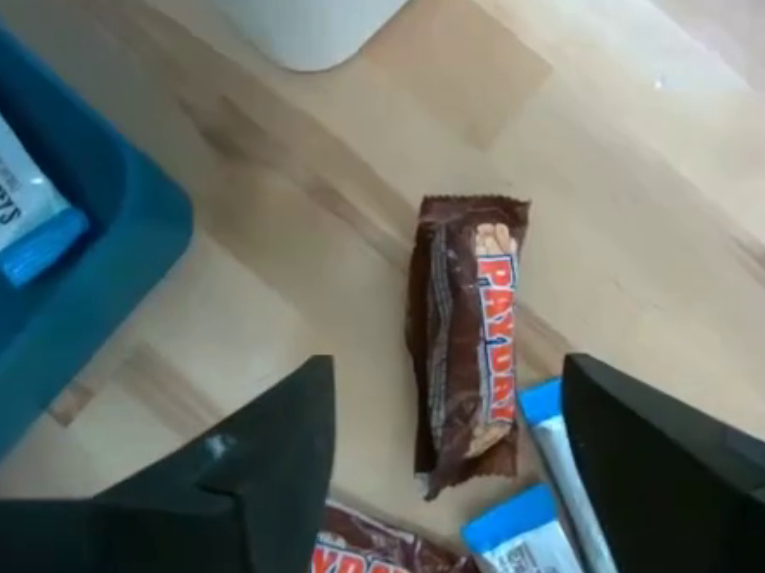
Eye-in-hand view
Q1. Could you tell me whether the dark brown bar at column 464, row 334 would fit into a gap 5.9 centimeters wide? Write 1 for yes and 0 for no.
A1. 1

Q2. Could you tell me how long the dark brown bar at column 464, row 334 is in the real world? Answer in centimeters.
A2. 9.6 centimeters.

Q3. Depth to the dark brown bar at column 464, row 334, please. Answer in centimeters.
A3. 18.3 centimeters.

